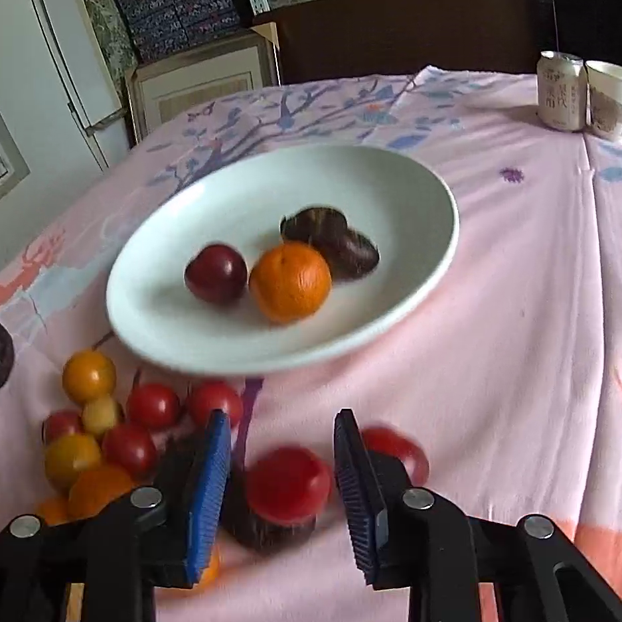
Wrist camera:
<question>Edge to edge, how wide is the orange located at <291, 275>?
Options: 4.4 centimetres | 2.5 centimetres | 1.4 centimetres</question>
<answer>4.4 centimetres</answer>
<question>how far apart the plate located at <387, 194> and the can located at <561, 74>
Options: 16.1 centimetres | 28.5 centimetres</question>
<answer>28.5 centimetres</answer>
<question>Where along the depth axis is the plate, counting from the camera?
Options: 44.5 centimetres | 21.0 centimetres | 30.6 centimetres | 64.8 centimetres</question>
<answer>30.6 centimetres</answer>
